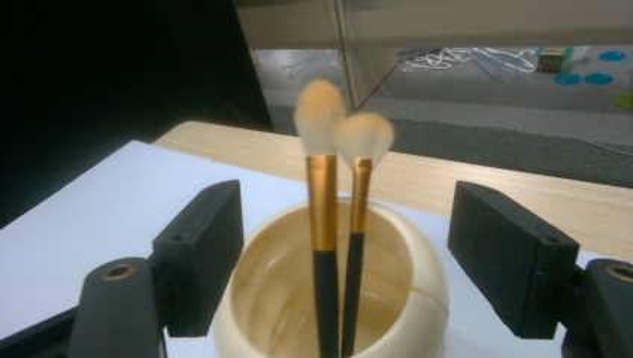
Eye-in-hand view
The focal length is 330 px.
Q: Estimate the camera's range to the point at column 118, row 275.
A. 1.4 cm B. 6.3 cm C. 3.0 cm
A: B.
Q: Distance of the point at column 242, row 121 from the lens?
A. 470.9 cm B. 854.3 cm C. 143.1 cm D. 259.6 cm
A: C.
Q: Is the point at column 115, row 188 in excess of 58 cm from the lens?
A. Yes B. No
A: B.
